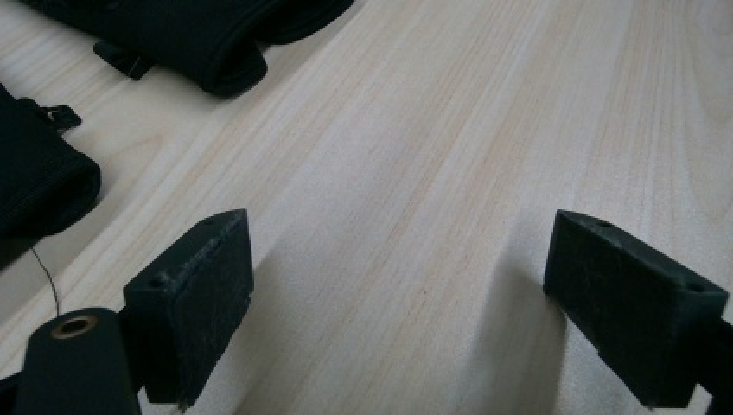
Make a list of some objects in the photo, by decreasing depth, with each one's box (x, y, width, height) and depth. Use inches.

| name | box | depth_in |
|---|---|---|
| black fabric strap | [24, 0, 263, 95] | 4.9 |
| black fabric strap | [0, 85, 100, 155] | 3.9 |

